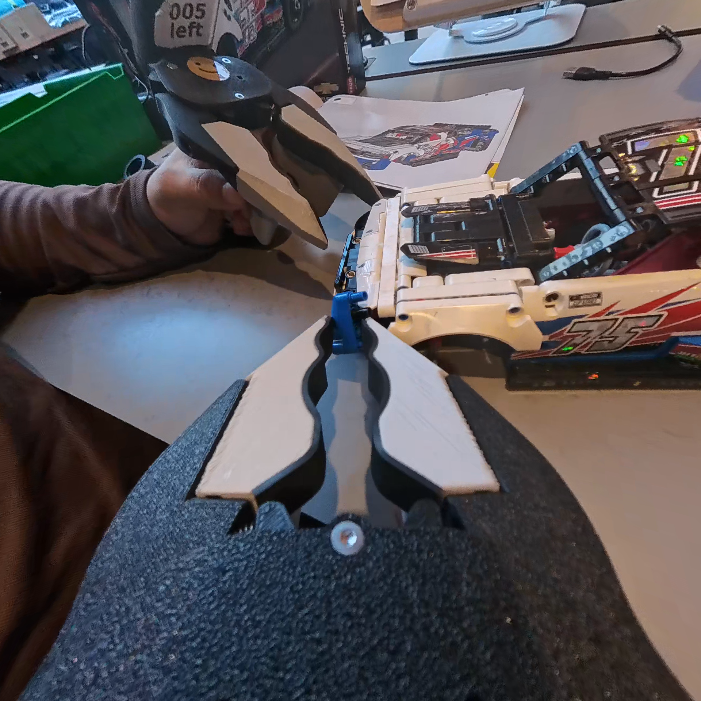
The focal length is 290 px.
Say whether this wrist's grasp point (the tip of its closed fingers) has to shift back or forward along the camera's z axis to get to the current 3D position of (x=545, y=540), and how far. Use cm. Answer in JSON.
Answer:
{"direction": "back", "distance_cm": 9.7}

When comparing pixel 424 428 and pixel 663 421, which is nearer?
pixel 424 428

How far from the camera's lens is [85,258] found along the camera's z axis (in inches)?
11.06

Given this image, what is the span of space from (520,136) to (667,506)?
1.067 ft

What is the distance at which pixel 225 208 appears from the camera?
228 mm

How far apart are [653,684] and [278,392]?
8.7 centimetres

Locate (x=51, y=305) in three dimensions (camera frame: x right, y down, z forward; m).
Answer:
(-0.313, -0.048, 0.307)

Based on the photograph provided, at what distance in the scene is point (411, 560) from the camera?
0.049m

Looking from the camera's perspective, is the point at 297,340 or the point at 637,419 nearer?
the point at 297,340

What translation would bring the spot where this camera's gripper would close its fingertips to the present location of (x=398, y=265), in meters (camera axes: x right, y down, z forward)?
(0.026, -0.032, 0.007)

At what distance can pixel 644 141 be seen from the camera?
134 millimetres

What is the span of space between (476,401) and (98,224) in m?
0.341

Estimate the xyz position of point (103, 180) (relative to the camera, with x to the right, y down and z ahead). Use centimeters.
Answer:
(-38.1, -26.2, 45.3)

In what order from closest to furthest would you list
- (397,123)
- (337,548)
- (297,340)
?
1. (337,548)
2. (297,340)
3. (397,123)

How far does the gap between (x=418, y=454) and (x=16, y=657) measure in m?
0.234

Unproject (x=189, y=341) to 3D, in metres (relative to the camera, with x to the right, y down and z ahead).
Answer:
(-0.127, -0.007, 0.232)

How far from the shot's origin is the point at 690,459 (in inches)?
4.88

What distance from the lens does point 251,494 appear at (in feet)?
0.205

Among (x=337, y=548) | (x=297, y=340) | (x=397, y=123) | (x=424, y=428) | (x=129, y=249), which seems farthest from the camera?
(x=397, y=123)

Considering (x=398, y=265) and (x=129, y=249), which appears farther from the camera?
(x=129, y=249)

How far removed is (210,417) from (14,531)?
192mm

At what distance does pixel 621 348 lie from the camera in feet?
0.453

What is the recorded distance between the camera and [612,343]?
13.6 centimetres

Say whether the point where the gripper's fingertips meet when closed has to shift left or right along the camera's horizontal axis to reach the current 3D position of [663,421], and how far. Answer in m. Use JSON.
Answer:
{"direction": "right", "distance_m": 0.143}

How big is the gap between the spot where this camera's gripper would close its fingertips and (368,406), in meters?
0.050

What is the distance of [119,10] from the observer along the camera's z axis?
0.455 meters

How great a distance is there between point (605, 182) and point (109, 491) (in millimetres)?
345
